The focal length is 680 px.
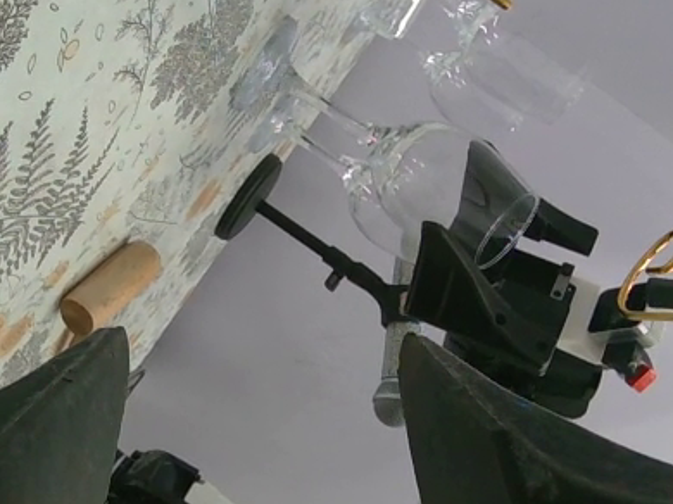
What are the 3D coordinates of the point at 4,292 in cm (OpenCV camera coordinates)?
(-14.6, 1.8, 28.4)

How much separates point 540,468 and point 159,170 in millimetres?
345

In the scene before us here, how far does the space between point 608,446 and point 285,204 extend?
36.51 inches

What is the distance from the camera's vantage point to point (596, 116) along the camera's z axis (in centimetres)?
105.9

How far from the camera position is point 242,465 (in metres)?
0.999

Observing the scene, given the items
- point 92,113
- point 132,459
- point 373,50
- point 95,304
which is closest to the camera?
point 92,113

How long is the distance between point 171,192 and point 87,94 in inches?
8.56

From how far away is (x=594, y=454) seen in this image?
0.084 m

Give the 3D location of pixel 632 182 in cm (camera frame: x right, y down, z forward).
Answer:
(44.1, -10.4, 106.0)

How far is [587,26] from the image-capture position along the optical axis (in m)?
0.952

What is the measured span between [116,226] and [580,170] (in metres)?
0.839

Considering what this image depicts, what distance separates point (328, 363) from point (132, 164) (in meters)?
0.713

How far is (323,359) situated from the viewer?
1.010 m

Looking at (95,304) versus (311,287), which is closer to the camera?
(95,304)

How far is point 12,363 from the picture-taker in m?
0.366

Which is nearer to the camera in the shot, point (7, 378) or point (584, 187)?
point (7, 378)

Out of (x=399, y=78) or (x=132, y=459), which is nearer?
(x=132, y=459)

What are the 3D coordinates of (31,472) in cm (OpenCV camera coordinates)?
(-4.1, 3.0, 8.6)

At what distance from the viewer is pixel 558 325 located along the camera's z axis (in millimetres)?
482

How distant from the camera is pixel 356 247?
39.98 inches

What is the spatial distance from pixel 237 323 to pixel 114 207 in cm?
65.4

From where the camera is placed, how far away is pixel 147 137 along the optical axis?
1.090 ft

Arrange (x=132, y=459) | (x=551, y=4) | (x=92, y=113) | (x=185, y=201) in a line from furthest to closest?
(x=551, y=4), (x=132, y=459), (x=185, y=201), (x=92, y=113)
